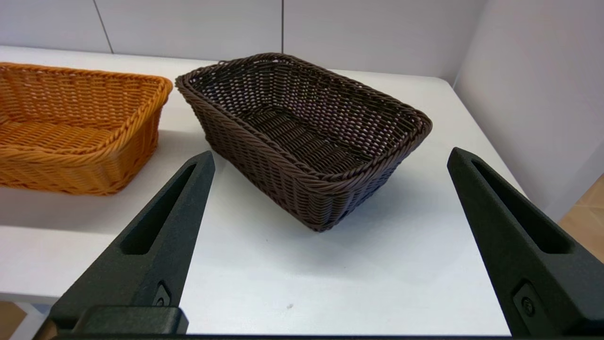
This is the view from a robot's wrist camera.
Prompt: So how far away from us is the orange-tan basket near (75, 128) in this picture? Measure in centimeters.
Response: 49.7 cm

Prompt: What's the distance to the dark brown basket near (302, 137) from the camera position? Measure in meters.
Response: 0.515 m

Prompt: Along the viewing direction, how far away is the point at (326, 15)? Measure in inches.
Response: 26.3 in

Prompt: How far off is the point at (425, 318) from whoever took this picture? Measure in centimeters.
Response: 29.4 cm

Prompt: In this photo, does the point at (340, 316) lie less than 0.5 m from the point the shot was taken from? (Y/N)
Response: Y

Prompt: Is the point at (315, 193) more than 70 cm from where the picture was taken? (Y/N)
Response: N

